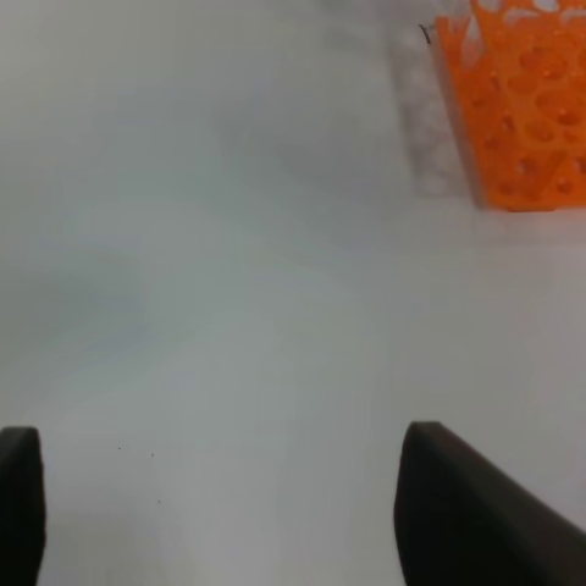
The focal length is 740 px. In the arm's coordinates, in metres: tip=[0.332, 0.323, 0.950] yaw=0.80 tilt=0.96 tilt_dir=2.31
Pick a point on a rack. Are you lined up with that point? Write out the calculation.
Rack: at (525, 109)
Where the gripper would land if lowered vertically: below the image
Gap right in the image ≈ 0.193 m
Gap up in the image ≈ 0.265 m
Image right, in the arm's axes = (cos(yaw), sin(yaw)) = (cos(0.80), sin(0.80)) = (0.697, 0.717)
Image up, in the arm's axes = (-sin(yaw), cos(yaw)) = (-0.717, 0.697)
Move = gap right × image right + gap up × image up = 0.193 × (0.697, 0.717) + 0.265 × (-0.717, 0.697) = (-0.055, 0.323) m
Goal = tip + move = (0.332, 0.323) + (-0.055, 0.323) = (0.277, 0.646) m
Length of the move = √((-0.055)² + 0.323²) = 0.328 m
Lined up (within 0.02 m)? 0.328 ≥ 0.02, so no
